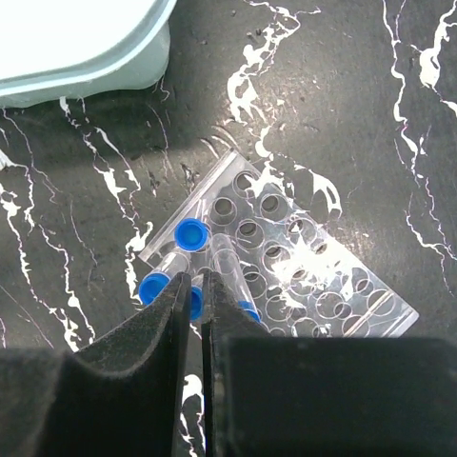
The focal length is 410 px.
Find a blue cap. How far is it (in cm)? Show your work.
Location: (190, 233)
Opposite edges: (191, 218), (191, 250)
Span in the image = 250 - 218 = 32 px
Physical span: about 1.2 cm
Distance from the camera = focal length * physical span / span in the image = 410 * 1.2 / 32 = 15.4 cm
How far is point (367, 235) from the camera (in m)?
0.245
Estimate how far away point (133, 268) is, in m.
0.255
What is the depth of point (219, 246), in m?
0.239
